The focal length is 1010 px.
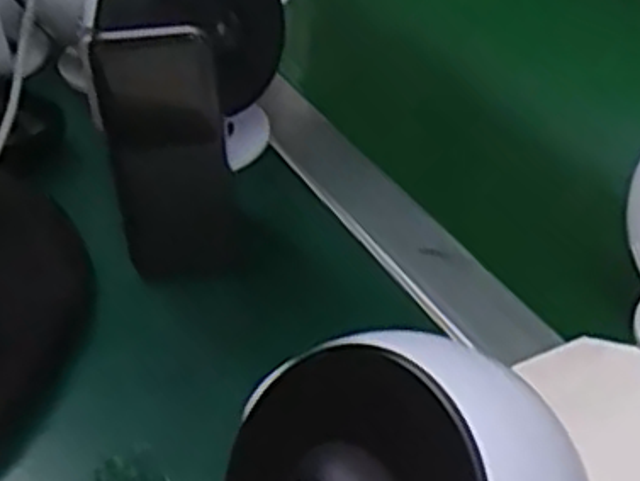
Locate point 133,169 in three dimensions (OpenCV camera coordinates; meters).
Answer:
(-0.086, -0.033, 0.461)

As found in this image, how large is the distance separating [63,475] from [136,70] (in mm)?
177

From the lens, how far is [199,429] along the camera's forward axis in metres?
0.43

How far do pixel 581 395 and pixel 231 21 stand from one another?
257 millimetres

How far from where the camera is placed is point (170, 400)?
0.44m

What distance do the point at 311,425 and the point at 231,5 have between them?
296 mm

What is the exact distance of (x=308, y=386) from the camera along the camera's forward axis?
0.30 metres

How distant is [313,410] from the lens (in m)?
0.30

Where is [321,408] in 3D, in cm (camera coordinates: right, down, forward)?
(0.0, 4.9, 29.5)

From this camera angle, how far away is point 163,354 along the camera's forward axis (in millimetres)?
446

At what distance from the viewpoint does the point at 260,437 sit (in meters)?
0.31

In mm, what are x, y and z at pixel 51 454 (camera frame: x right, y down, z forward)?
(-114, 91, 424)

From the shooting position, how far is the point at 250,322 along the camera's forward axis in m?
0.45

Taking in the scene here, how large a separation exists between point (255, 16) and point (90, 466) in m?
0.26

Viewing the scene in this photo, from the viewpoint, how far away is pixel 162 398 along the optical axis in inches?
17.25

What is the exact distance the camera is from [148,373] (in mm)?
442

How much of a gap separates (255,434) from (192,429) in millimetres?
134
